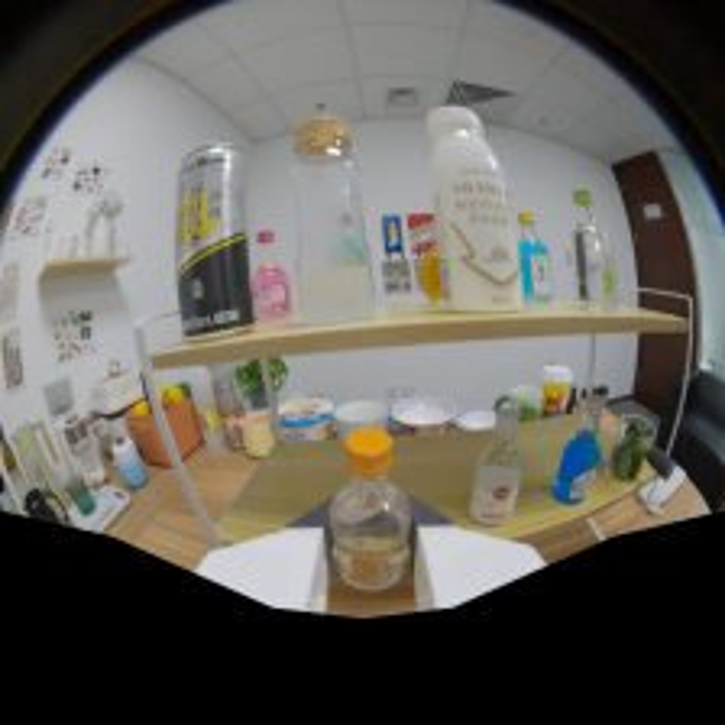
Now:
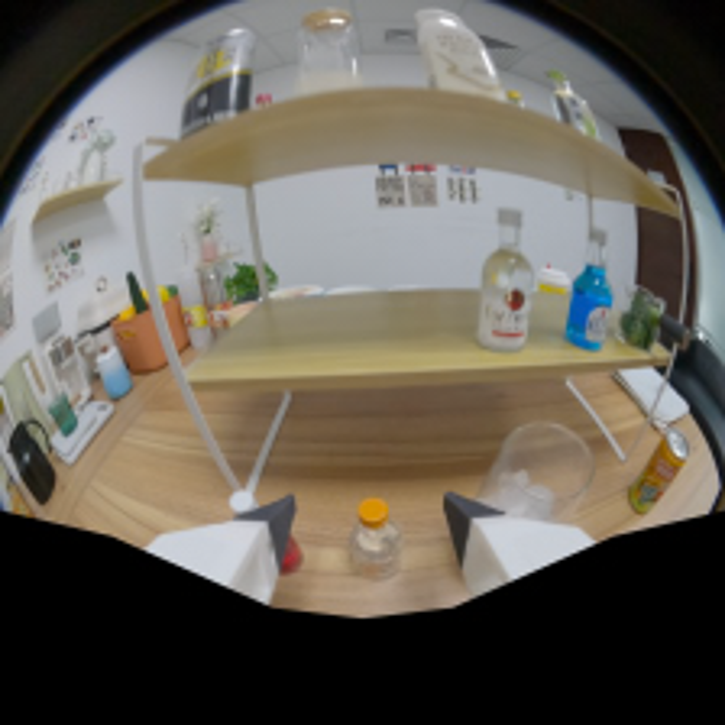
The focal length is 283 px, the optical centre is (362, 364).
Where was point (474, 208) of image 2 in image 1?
hidden
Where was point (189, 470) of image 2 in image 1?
hidden
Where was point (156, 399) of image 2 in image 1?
[174, 499]
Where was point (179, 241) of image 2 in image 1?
hidden
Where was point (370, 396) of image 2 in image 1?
hidden
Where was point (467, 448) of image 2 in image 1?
hidden
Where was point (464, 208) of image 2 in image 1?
hidden
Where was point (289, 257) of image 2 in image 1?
hidden
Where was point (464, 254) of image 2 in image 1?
hidden
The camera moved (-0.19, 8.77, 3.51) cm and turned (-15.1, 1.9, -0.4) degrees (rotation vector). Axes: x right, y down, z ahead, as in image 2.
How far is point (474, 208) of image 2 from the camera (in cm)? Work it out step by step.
In image 1: hidden, so can't triangulate
Estimated depth ≈ 163.0 cm
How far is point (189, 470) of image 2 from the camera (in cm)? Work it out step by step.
In image 1: hidden, so can't triangulate
Estimated depth ≈ 29.6 cm
